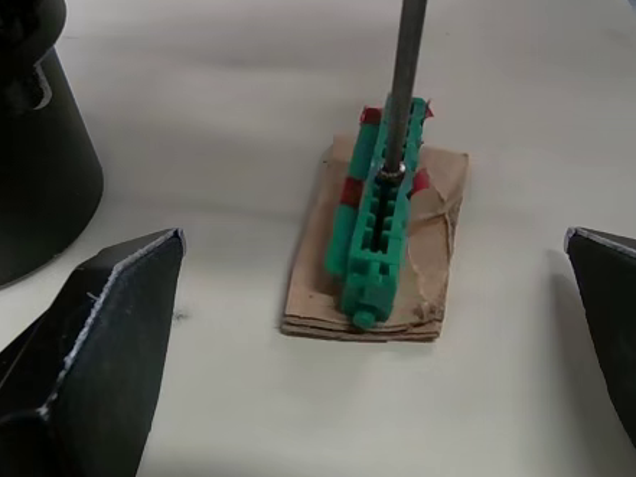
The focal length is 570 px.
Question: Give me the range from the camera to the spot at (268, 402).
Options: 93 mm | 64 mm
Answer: 93 mm

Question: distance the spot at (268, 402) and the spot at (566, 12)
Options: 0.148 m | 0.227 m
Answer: 0.148 m

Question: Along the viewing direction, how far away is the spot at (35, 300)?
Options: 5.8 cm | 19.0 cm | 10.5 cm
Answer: 10.5 cm

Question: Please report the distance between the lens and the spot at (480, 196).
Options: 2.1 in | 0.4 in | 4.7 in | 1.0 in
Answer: 4.7 in

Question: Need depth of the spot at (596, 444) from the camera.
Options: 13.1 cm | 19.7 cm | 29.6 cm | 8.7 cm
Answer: 8.7 cm

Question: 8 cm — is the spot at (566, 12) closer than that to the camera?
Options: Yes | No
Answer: No

